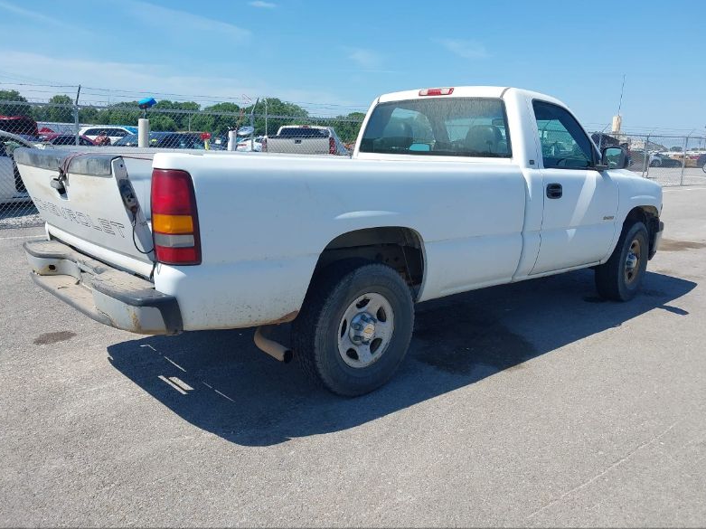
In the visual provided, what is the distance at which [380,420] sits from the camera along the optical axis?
3498 millimetres

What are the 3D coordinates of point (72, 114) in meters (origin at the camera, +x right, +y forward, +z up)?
(-5.81, 12.66, 3.11)

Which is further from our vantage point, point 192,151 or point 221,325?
point 192,151

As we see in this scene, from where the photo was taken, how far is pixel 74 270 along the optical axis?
3.83 m

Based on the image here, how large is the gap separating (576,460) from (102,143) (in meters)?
22.1

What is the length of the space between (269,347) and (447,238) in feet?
4.50

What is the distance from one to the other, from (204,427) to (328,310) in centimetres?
93

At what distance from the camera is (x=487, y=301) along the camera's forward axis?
6.08 m

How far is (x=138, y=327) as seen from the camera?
117 inches

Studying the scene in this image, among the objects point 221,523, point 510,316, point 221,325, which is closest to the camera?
point 221,523

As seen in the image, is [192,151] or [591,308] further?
[591,308]

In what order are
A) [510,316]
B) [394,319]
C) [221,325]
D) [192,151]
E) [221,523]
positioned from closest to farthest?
1. [221,523]
2. [221,325]
3. [394,319]
4. [192,151]
5. [510,316]

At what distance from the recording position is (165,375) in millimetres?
4006

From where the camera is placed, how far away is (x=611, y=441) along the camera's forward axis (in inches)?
132

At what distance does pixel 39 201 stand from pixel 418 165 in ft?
8.79

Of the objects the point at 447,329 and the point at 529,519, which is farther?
the point at 447,329

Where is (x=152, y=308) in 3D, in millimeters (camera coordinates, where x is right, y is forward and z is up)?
(-959, 2924, -211)

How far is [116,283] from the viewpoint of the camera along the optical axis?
3.20 meters

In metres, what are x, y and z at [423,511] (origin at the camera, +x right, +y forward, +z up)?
(0.31, 2.68, -1.08)

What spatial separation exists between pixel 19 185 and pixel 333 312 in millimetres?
9762

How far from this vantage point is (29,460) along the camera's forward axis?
2.97 metres

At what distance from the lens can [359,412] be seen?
3587mm

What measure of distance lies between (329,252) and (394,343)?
2.39 ft
